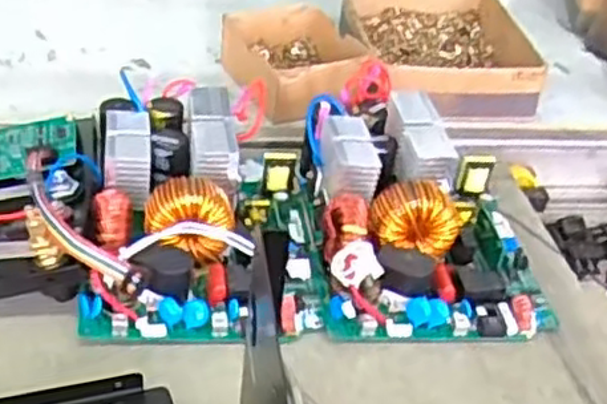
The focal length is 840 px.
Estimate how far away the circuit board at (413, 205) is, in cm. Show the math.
Endpoints: (376, 58), (376, 339)
Actual span ~ 22.0 cm
Apparent span = 339 - 58 = 281 px
Distance = focal length * actual span / apparent span = 840 * 22.0 / 281 = 65.8 cm
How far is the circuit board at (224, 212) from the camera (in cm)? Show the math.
Endpoints: (203, 87), (203, 343)
Actual span ~ 19.2 cm
Apparent span = 343 - 87 = 256 px
Distance = focal length * actual span / apparent span = 840 * 19.2 / 256 = 63.0 cm
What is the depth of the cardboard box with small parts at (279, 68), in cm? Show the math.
Endpoints: (220, 53), (371, 53)
Actual span ~ 15.0 cm
Apparent span = 371 - 220 = 151 px
Distance = focal length * actual span / apparent span = 840 * 15.0 / 151 = 83.4 cm
